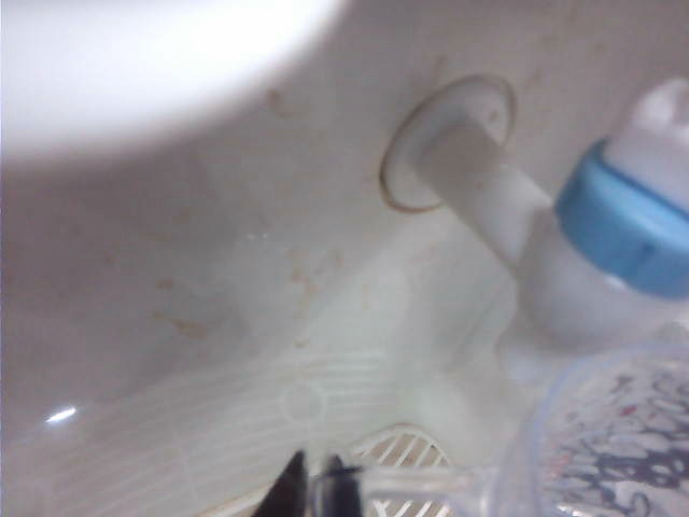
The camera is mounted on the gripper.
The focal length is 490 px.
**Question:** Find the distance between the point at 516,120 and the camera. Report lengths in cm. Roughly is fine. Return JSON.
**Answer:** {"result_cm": 11}

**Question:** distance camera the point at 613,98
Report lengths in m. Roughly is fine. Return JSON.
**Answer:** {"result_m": 0.12}

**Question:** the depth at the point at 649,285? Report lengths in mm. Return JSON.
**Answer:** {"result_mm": 64}

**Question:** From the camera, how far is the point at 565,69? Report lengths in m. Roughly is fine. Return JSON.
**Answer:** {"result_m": 0.10}

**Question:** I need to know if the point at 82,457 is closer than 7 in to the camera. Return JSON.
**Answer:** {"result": true}

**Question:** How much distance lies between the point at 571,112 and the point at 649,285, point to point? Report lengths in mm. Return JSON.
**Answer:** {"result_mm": 67}

